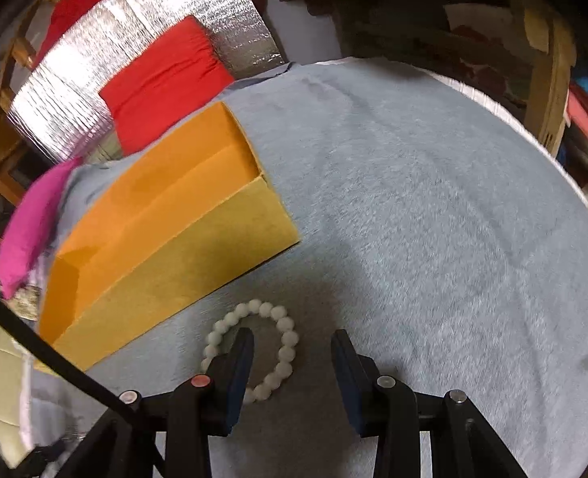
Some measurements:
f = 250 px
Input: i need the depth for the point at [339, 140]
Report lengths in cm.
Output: 22.1cm or so.
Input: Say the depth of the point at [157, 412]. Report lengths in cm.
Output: Close to 5.4cm.
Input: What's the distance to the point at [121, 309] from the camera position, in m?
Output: It's about 0.146m away.
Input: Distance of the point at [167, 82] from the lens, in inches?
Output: 21.9in or so.
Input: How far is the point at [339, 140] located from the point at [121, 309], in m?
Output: I get 0.235m.
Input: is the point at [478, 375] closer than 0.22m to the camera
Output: Yep.
